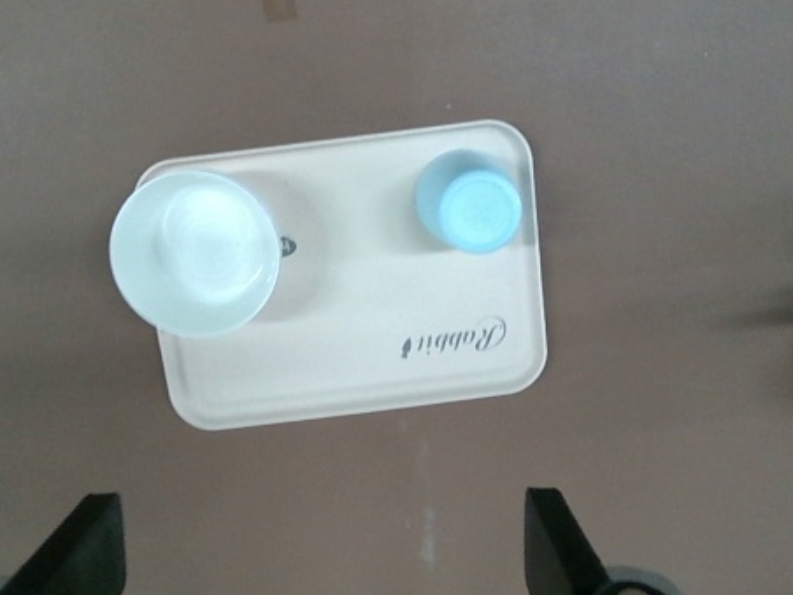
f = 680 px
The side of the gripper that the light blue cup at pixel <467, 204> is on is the right.
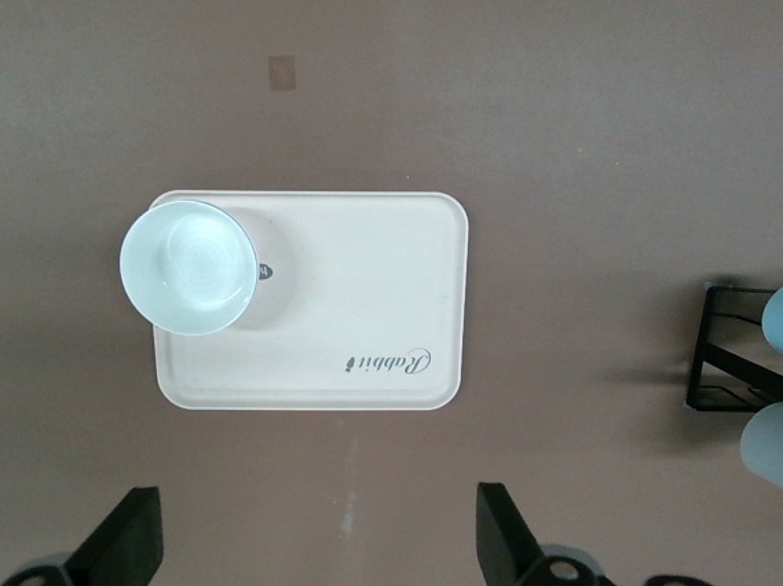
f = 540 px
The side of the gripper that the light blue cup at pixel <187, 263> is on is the left.
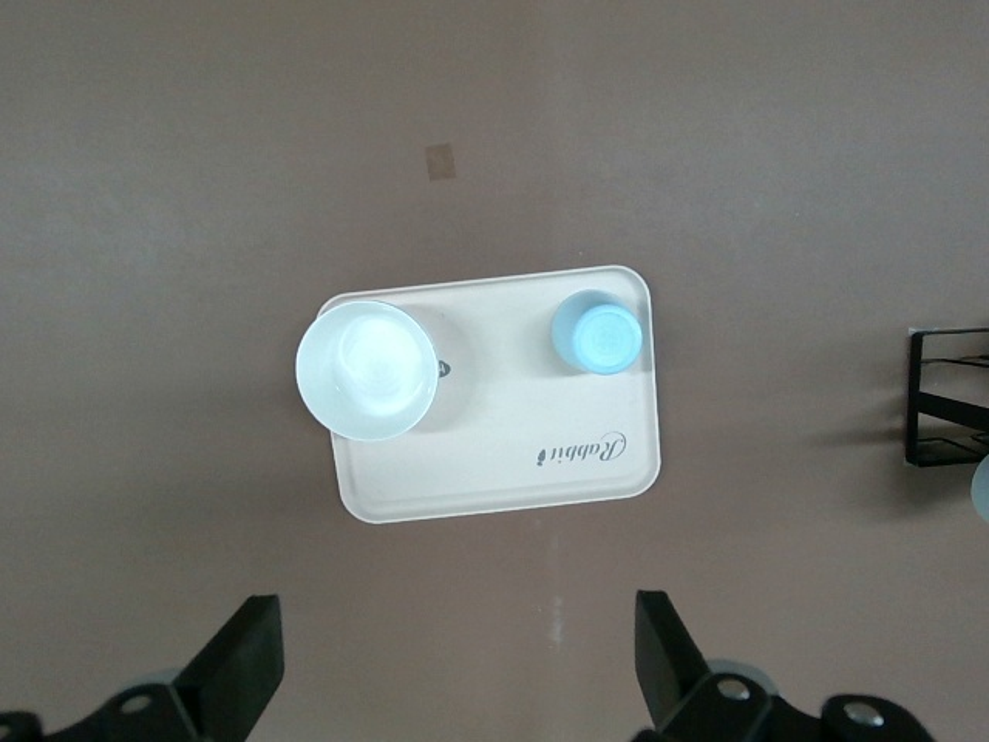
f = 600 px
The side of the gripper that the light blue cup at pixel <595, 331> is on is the right.
